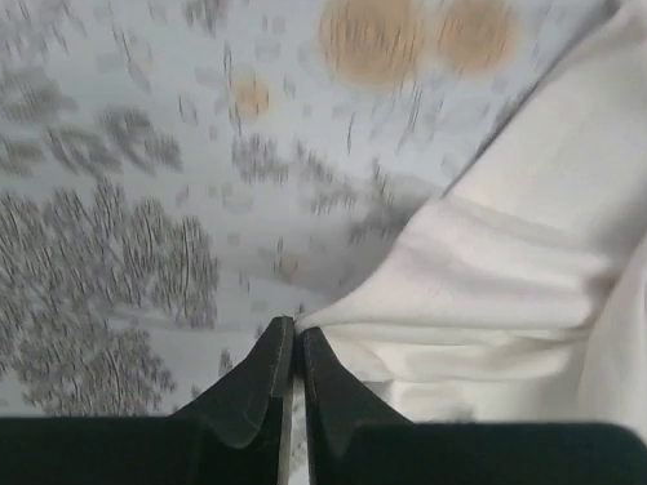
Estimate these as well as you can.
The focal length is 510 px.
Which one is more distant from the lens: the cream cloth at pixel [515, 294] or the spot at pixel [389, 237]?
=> The cream cloth at pixel [515, 294].
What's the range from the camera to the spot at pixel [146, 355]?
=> 0.201 metres.
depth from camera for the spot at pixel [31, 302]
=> 0.187 metres.
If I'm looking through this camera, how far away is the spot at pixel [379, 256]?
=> 0.214 metres.
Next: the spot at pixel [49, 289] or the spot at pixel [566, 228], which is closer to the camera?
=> The spot at pixel [49, 289].
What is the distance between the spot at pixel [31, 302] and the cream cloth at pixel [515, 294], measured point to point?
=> 0.212 metres.
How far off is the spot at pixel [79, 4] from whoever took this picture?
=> 0.170 metres.
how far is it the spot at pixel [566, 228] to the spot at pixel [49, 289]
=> 0.234 metres.
